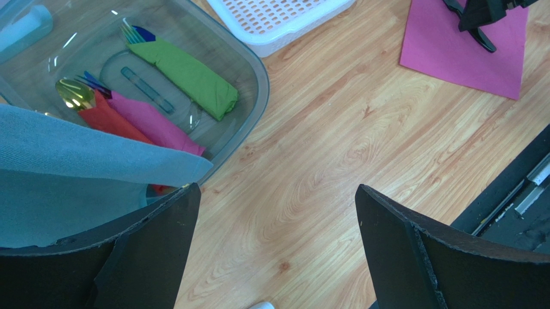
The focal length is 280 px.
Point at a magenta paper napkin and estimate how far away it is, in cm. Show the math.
Pixel: (444, 53)
Edges: (405, 38), (523, 54)
Apparent size = √((523 − 405)² + (54 − 38)²) = 119 px
Real size ≈ 20.4 cm
Depth = focal length × real size ÷ apparent size = 280 × 20.4 ÷ 119 = 48.0 cm
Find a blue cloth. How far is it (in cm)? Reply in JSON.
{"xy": [79, 172], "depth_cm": 15.0}
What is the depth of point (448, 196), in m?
0.412
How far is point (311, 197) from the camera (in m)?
0.406
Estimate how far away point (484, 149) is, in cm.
42.9
